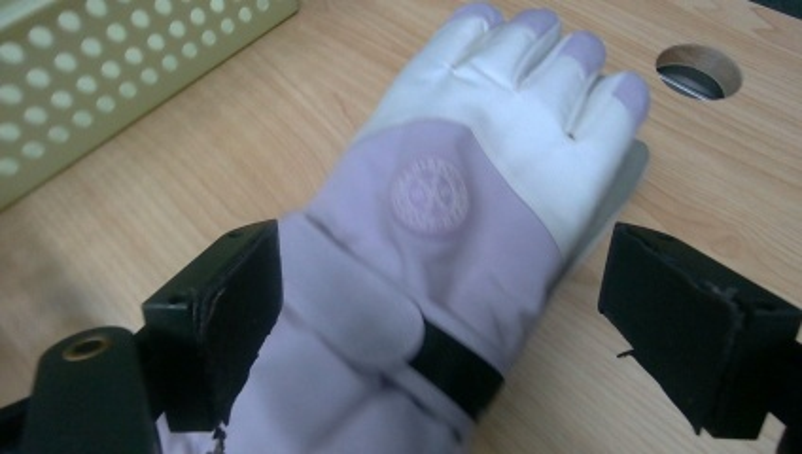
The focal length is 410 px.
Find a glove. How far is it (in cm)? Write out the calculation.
Location: (488, 173)
Opposite edges: (324, 186), (532, 321)
Apparent size = √((532 - 324)² + (321 - 186)²) = 248 px
Real size ≈ 9.3 cm
Distance = focal length · real size / apparent size = 410 · 9.3 / 248 = 15.4 cm
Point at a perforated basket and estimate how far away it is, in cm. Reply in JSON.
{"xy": [101, 55], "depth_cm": 22.4}
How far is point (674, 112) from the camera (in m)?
0.24
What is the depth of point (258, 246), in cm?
8.3
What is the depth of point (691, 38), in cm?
27.2
